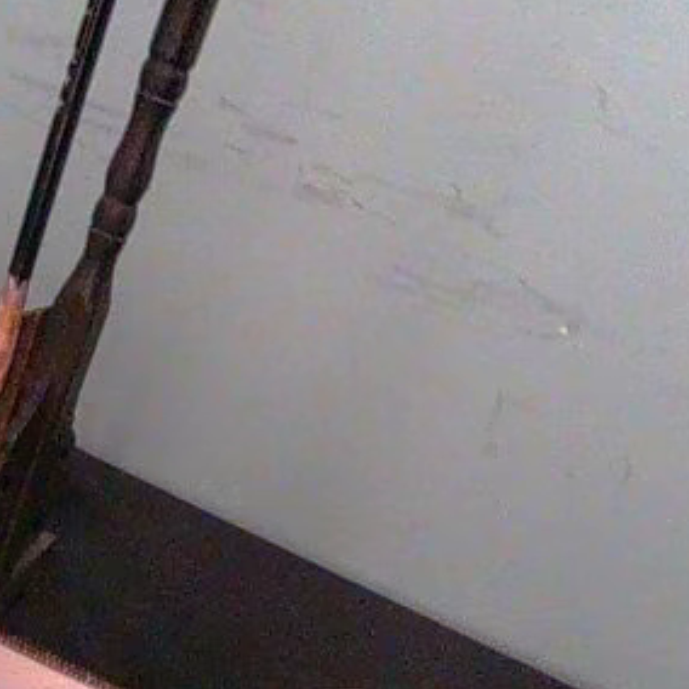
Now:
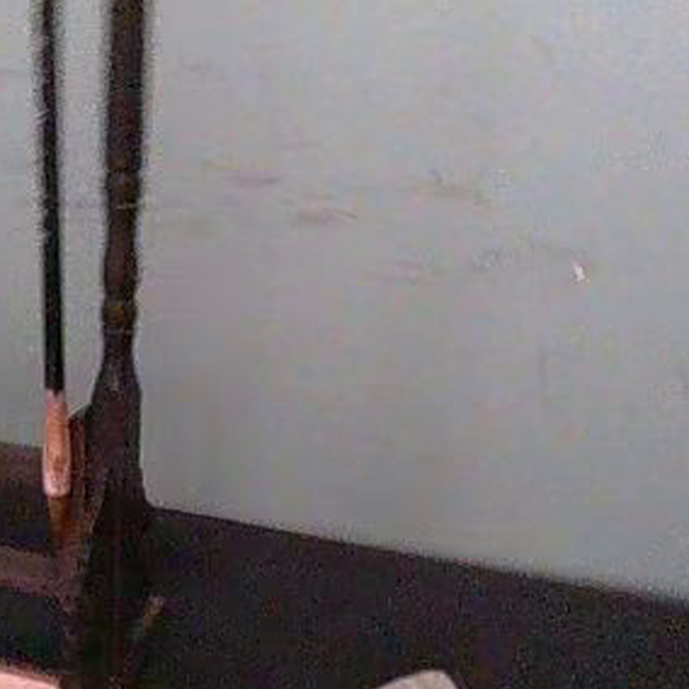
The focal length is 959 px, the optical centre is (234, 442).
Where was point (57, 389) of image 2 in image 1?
[21, 278]
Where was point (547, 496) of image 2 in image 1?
[461, 541]
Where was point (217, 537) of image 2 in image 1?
[119, 489]
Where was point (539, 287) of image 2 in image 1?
[521, 332]
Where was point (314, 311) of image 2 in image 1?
[289, 288]
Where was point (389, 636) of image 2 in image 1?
[272, 638]
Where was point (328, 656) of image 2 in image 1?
[207, 642]
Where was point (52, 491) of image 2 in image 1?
out of view
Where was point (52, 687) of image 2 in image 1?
out of view
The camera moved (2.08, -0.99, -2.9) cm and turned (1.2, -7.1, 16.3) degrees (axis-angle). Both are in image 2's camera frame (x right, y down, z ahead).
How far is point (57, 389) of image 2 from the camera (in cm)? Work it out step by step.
Same point in image 1: (21, 278)
Lens distortion: small
Without the rotation = (21, 278) rotated by (-1.2, 7.1, -16.3) degrees = (108, 350)
Shift in x = 108 - 57 = 51 px
Pixels from centre = 108 - 234 = -126 px
Depth = (focal length · move right - pixels from centre · move ahead) / shift = (959 · 2.08 - (-126) · (-2.9)) / 51 = (1994.72 - 365.4) / 51 = 1629.32 / 51 = 31.9 cm
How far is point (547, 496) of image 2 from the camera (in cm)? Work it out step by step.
Same point in image 1: (461, 541)
Lens distortion: small
Without the rotation = (461, 541) rotated by (-1.2, 7.1, -16.3) degrees = (613, 478)
Shift in x = 613 - 547 = 66 px
Pixels from centre = 613 - 234 = 379 px
Depth = (focal length · move right - pixels from centre · move ahead) / shift = (959 · 2.08 - 379 · (-2.9)) / 66 = (1994.72 - (-1099.1)) / 66 = 3093.82 / 66 = 46.9 cm
